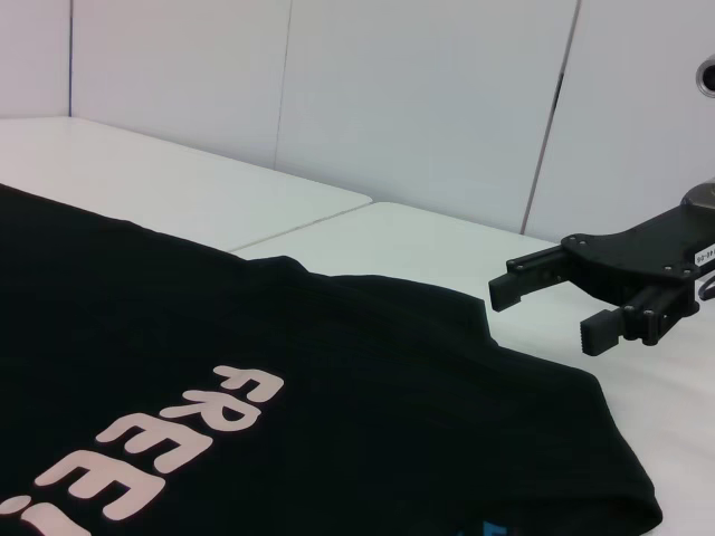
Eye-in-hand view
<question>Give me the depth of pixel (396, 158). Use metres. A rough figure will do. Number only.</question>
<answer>0.89</answer>
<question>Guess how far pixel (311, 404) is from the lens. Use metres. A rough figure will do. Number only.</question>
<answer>0.39</answer>
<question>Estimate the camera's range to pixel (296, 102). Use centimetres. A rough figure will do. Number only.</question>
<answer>93</answer>
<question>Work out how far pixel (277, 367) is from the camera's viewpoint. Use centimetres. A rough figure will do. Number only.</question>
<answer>43</answer>
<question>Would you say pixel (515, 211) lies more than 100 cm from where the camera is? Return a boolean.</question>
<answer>false</answer>
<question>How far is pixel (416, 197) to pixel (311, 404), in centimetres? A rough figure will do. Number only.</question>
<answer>54</answer>
